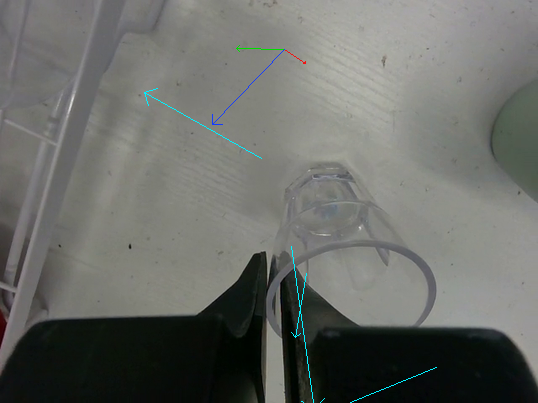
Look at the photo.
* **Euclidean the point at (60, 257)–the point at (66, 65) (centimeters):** 11.5
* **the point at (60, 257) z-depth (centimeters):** 20.3
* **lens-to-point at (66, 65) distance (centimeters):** 15.8
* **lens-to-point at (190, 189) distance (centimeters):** 18.4
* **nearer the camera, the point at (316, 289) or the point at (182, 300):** point at (316, 289)
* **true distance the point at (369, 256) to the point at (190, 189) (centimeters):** 11.6
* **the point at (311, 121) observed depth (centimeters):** 16.9
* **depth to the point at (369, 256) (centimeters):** 20.6
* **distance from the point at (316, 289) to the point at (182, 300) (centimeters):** 14.7
